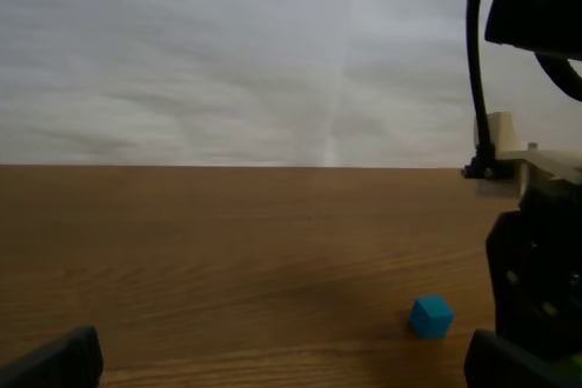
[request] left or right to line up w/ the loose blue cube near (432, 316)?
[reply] Right
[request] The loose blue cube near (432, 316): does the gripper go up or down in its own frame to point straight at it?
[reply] Down
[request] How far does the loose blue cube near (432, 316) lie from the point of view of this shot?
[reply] 33.8 cm
